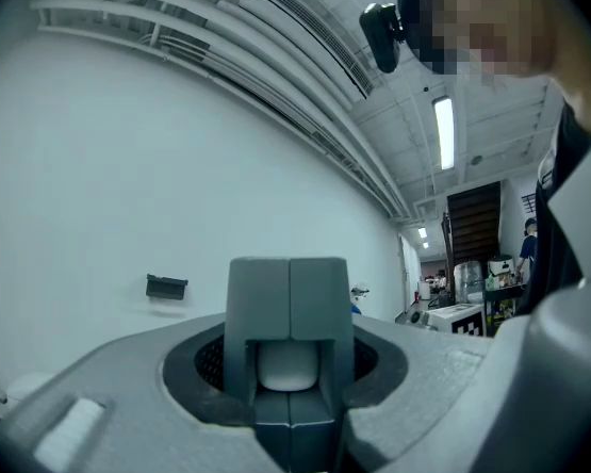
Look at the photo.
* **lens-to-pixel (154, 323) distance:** 52 cm.
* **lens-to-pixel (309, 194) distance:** 144 cm.
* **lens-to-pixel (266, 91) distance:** 105 cm.
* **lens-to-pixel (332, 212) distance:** 166 cm.
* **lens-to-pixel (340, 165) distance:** 180 cm.
